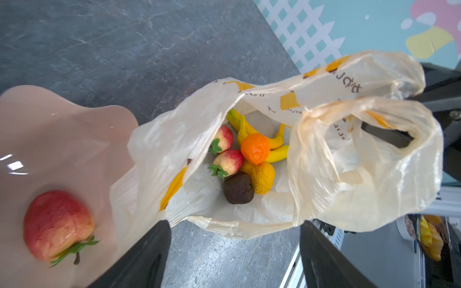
How far is the orange at (255,147) laterally from where the fingertips are?
(A) 4.7 cm left
(B) 4.7 cm right
Answer: B
quick check: the bag at (372,194) left or right of the tool tip
(A) left
(B) right
Answer: B
Relative to my fingertips, how far to the side is the red strawberry at (228,162), in cm?
Answer: 0.7 cm left
whats the distance gripper tips -> the banana at (277,154)
(A) 20.7 cm
(B) 32.6 cm
(C) 13.2 cm
Answer: B
From the fingertips, how far forward (along the gripper axis) is the orange at (255,147)?
(A) 32.3 cm
(B) 21.8 cm
(C) 71.2 cm
(D) 48.0 cm
Answer: B
